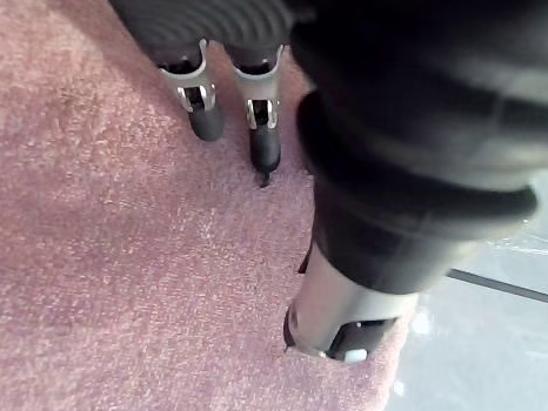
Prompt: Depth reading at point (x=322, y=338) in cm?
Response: 11.9 cm

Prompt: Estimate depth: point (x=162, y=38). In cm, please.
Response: 10.0 cm

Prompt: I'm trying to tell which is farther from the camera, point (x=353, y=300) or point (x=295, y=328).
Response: Point (x=295, y=328)

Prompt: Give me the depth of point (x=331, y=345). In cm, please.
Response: 12.1 cm

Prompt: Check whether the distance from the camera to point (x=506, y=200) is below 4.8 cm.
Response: No

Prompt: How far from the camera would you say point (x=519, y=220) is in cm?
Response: 6.8 cm

